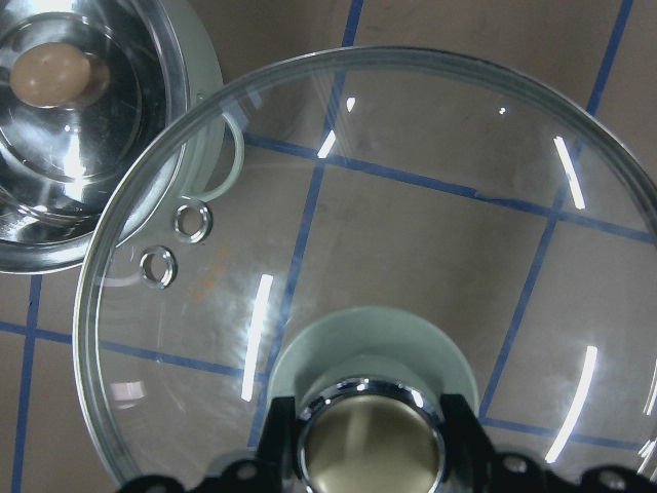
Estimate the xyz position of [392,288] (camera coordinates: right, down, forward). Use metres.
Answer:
(0.057, 0.044, 0.472)

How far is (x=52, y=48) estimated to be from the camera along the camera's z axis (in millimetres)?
349

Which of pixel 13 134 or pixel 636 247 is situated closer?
pixel 13 134

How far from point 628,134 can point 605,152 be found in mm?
365

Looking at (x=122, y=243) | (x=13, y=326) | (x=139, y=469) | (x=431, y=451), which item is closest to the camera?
(x=431, y=451)

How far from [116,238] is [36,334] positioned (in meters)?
0.388

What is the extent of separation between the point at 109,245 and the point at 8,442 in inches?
18.55

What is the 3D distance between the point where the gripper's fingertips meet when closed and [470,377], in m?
0.039

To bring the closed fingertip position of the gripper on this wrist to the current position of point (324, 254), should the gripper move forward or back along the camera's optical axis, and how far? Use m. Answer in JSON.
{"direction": "forward", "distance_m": 0.242}

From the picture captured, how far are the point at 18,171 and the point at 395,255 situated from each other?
1.112 ft

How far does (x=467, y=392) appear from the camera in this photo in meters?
0.160

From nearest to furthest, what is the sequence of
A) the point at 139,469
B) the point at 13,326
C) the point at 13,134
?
the point at 139,469 < the point at 13,134 < the point at 13,326

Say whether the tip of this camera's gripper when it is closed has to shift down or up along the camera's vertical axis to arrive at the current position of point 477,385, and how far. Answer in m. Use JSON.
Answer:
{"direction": "down", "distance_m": 0.092}

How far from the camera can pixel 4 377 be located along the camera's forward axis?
1.599 ft

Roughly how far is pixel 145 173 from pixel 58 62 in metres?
0.252

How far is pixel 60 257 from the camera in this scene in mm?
334

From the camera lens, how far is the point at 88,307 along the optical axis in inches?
7.14

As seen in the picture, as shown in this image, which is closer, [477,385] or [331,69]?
[331,69]

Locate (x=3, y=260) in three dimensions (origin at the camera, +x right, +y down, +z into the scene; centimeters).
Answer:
(-23.8, 1.2, 34.0)

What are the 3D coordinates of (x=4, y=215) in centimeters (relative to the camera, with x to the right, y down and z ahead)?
(-26.1, -2.2, 37.3)

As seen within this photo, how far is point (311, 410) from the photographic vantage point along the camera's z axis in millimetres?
134

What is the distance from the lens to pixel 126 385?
230 millimetres

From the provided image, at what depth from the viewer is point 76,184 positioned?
0.402 meters

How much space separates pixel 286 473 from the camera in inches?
5.20

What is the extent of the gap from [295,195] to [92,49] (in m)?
0.198

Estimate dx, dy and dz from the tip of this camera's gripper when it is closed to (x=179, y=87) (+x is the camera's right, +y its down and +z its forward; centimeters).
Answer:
(-11.4, -16.3, 15.5)
